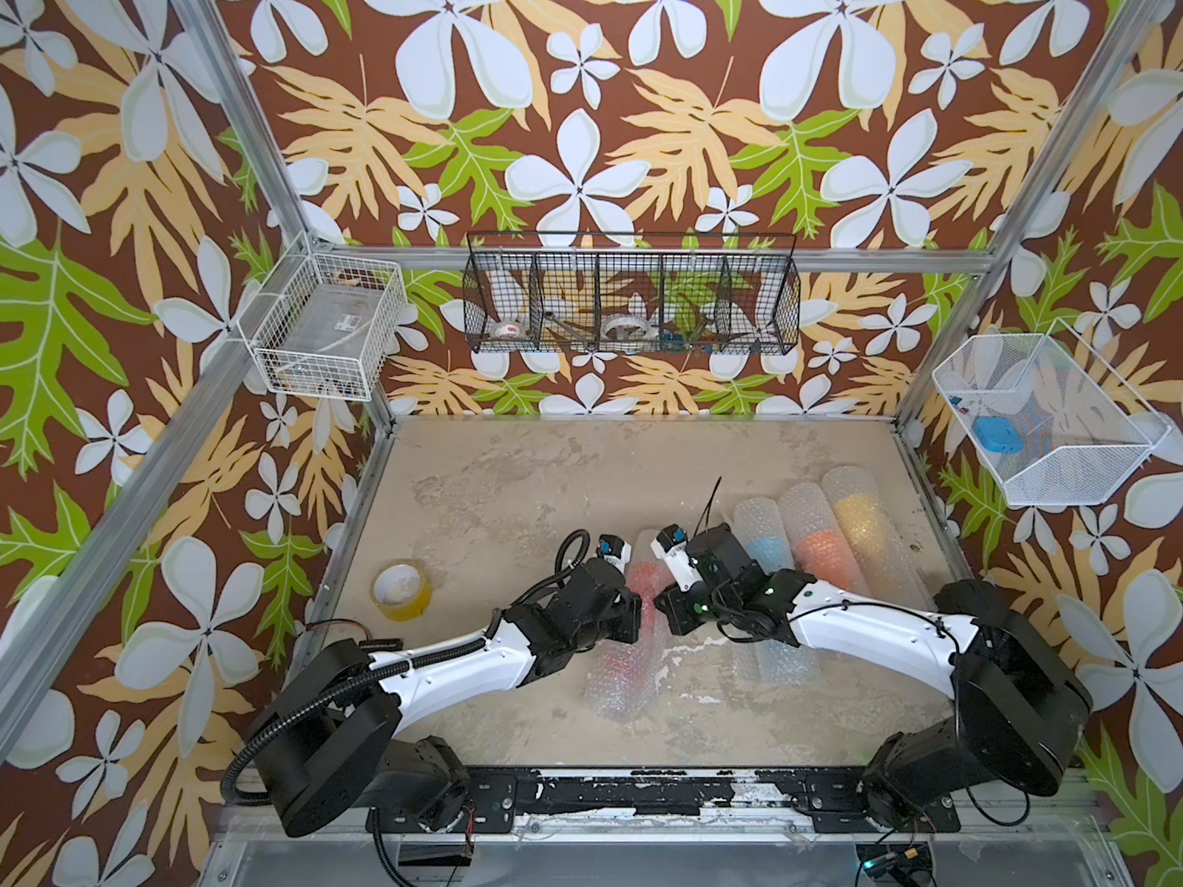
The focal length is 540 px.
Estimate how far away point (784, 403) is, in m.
1.240
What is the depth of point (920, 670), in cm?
49.6
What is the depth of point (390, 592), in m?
0.957
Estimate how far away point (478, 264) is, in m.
0.936
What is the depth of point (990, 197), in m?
0.888
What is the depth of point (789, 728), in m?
0.826
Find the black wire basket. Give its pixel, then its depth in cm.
(560, 291), 101.9 cm
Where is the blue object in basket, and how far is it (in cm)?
(1002, 435), 83.4 cm
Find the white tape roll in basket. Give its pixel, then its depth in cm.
(617, 327), 98.7 cm
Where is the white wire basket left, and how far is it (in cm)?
(319, 325), 87.0 cm
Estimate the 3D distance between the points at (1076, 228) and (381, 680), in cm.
109.1
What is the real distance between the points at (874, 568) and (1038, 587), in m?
0.244
